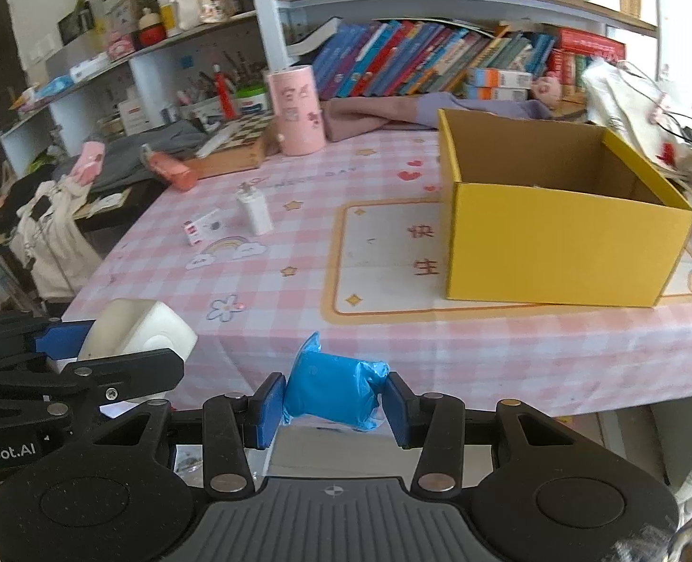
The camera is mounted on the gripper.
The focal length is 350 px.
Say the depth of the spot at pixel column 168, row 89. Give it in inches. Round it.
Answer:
34
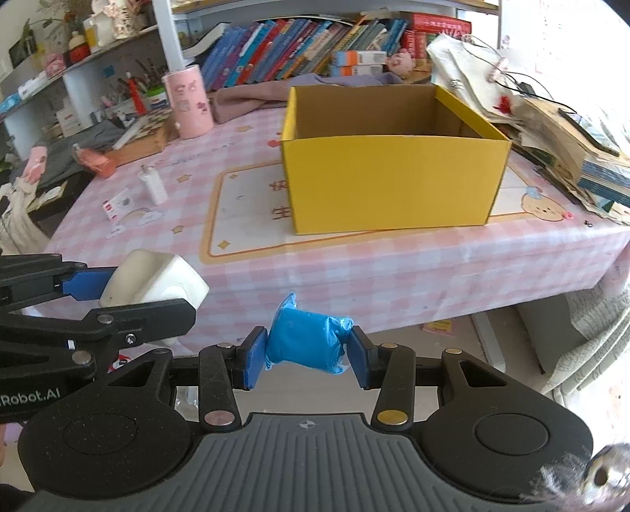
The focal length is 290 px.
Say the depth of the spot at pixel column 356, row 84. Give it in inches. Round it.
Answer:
26
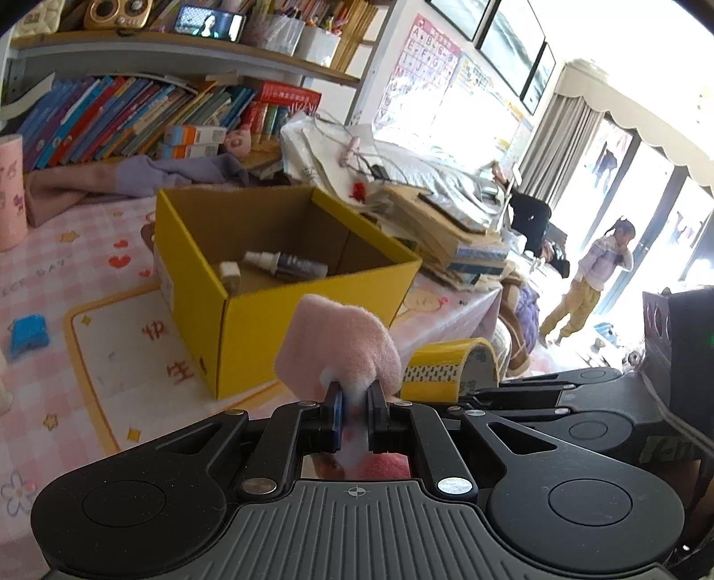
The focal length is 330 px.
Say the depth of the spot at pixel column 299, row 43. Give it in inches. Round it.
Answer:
24
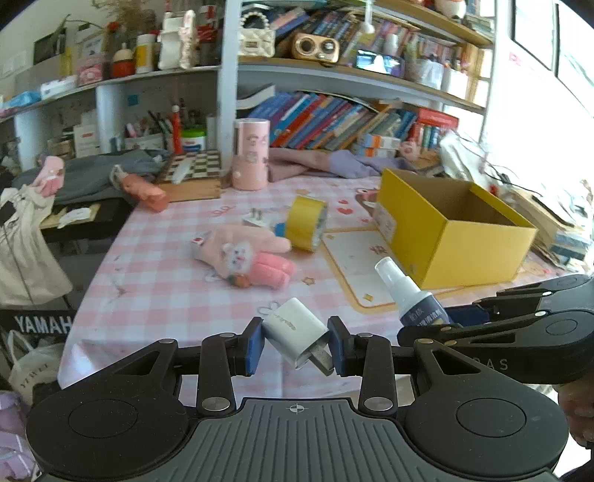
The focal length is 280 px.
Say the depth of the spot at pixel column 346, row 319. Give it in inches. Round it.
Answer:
13
